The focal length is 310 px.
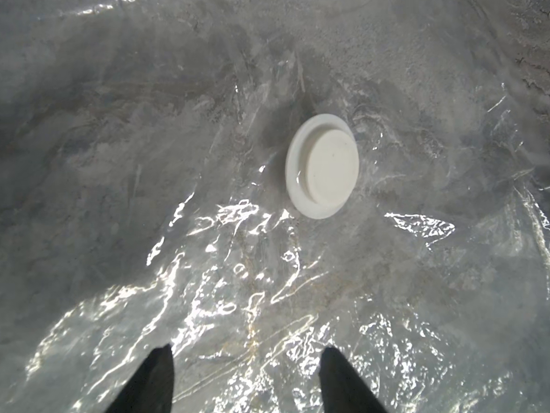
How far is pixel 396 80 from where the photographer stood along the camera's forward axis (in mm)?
212

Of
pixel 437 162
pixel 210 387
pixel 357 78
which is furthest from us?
pixel 437 162

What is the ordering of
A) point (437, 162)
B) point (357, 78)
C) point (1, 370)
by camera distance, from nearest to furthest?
point (1, 370) < point (357, 78) < point (437, 162)

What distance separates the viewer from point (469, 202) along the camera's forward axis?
0.794ft

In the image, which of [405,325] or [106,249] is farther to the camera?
[405,325]

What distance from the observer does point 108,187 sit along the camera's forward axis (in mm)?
139

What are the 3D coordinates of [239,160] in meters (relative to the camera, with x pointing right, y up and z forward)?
(-0.020, 0.023, 0.166)

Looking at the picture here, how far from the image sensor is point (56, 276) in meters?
0.13

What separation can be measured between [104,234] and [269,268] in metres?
0.09

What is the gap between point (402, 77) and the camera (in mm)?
215

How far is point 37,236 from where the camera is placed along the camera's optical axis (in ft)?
0.42

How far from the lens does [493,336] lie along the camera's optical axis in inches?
9.98

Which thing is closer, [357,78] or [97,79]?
[97,79]

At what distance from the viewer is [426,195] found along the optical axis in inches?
8.80

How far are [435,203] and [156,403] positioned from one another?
21.0 centimetres

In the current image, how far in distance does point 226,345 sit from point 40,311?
87mm

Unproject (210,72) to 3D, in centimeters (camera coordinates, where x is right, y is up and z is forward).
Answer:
(-3.4, 6.6, 15.8)

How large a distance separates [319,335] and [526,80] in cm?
25.9

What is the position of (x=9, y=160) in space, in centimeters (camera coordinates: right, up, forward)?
(-11.3, 1.8, 12.3)

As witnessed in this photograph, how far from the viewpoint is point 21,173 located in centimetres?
12.5

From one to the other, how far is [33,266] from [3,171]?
0.129 ft

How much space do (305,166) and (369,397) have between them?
0.379 ft

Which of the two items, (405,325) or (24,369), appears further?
(405,325)
